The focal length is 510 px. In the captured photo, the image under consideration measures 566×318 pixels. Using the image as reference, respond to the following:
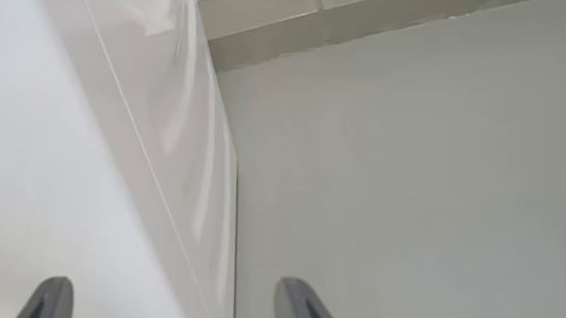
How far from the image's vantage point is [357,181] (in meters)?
0.71

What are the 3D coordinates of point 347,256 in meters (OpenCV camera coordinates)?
(0.071, 0.111, 0.606)

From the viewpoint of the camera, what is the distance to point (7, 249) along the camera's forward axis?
0.31 m

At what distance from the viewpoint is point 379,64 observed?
0.93m

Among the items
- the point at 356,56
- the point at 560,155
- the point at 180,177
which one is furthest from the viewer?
the point at 356,56

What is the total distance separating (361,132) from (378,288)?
0.950 feet

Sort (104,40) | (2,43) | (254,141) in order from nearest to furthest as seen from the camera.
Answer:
(2,43) → (104,40) → (254,141)

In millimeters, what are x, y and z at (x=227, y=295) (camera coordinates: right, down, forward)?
(-54, 136, 505)

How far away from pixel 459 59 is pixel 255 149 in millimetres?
348

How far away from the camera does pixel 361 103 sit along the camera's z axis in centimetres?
84.8

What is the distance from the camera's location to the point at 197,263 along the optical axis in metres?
0.40

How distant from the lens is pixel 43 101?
0.24 metres

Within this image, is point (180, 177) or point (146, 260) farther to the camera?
point (180, 177)

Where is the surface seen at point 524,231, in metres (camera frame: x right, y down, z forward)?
(0.247, 0.078, 0.598)

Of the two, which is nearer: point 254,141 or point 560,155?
point 560,155

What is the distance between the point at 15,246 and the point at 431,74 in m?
0.72

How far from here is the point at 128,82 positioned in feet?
1.00

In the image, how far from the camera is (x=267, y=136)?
0.83m

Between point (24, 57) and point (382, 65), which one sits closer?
point (24, 57)

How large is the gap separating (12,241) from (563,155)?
0.62 m

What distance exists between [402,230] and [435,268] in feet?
0.21

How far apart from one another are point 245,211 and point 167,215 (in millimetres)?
356

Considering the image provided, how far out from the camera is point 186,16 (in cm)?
53.5
